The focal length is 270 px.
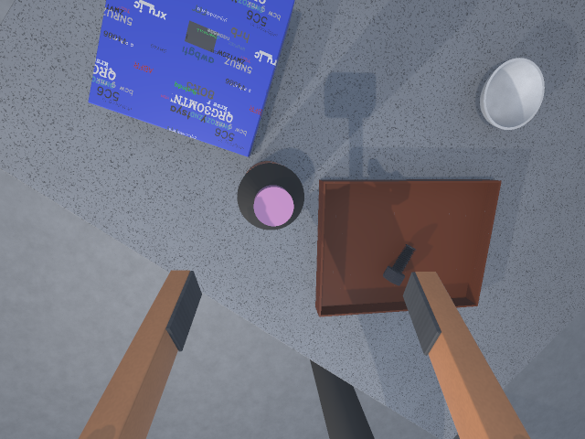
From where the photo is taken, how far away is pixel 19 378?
1.345 meters

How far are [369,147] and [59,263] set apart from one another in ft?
4.960

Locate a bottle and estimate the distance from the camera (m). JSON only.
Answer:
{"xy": [271, 198], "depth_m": 0.197}

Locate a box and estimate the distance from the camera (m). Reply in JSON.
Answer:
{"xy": [191, 65], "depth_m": 0.254}

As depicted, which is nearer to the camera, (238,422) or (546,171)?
(546,171)

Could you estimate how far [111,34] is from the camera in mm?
240

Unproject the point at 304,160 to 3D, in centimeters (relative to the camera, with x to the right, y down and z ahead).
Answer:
(1.6, -7.5, 33.7)

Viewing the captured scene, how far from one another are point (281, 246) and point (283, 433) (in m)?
1.812

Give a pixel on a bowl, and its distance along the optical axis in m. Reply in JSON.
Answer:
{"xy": [512, 94], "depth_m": 0.346}

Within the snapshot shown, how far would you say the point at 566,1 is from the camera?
0.331m

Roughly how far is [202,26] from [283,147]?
143mm

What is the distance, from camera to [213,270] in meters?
0.357

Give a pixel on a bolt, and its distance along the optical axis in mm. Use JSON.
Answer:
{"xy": [398, 265], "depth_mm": 367}

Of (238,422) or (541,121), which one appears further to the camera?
(238,422)

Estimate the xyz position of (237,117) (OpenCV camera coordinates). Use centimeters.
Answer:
(-5.6, -10.3, 26.9)

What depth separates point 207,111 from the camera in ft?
0.868

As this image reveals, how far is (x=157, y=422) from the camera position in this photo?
150.6 centimetres

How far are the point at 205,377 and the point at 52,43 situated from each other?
1616 mm

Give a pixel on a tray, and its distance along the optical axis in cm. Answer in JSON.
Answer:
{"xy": [395, 223], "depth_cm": 37.0}

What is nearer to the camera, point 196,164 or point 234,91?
point 234,91

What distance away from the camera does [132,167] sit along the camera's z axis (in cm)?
31.5

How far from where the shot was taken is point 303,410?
161.4cm
